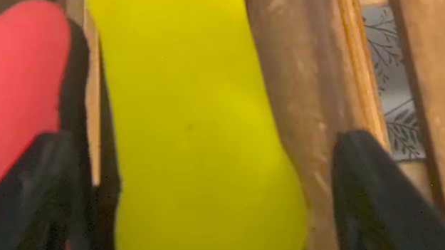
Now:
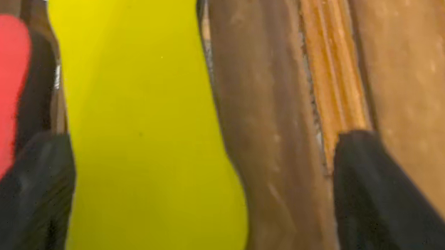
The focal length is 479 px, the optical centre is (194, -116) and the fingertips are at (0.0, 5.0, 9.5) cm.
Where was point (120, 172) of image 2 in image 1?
[171, 165]
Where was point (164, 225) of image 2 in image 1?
[223, 221]
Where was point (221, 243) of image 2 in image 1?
[278, 235]
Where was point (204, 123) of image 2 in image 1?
[257, 112]
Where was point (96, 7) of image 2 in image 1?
out of view
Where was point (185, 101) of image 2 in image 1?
[236, 89]
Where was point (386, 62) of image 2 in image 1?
[431, 49]
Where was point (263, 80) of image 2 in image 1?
[305, 67]
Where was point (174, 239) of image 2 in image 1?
[229, 233]
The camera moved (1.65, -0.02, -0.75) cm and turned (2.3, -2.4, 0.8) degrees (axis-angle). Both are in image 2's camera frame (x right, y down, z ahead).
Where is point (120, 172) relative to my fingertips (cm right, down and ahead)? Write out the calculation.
Same point in image 1: (171, 165)
Lens distortion: small
With the camera's turn undone = (171, 165) rotated by (-2.3, 2.4, -0.8) degrees = (195, 191)
Disparity in x = 195 - 120 = 75 px
Pixels from centre = 195 - 194 = 1 px
Depth = (focal length × move right - pixels from centre × move ahead) / disparity = (479 × 1.65 - 1 × (-0.75)) / 75 = (790.35 - (-0.75)) / 75 = 791.1 / 75 = 10.5 cm
Right of the camera ≈ -1.6 cm
Down from the camera ≈ 5.9 cm
Offset = (right, down, depth) - fingertips = (-1.6, 5.9, 10.5) - (0.0, 5.0, 9.5) = (-1.6, 0.9, 1.0) cm
Would the fingertips close on that exact spot? maybe
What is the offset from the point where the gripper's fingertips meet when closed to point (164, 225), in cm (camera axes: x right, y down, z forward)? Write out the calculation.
Same point in image 1: (223, 221)
Lens distortion: small
With the camera's turn undone = (223, 221) rotated by (-2.3, 2.4, -0.8) degrees = (249, 251)
Disparity in x = 249 - 164 = 85 px
Pixels from centre = 249 - 194 = 55 px
Depth = (focal length × move right - pixels from centre × move ahead) / disparity = (479 × 1.65 - 55 × (-0.75)) / 85 = (790.35 - (-41.25)) / 85 = 831.6 / 85 = 9.8 cm
Right of the camera ≈ -0.6 cm
Down from the camera ≈ 6.5 cm
Offset = (right, down, depth) - fingertips = (-0.6, 6.5, 9.8) - (0.0, 5.0, 9.5) = (-0.6, 1.5, 0.3) cm
Would the fingertips close on that exact spot? maybe
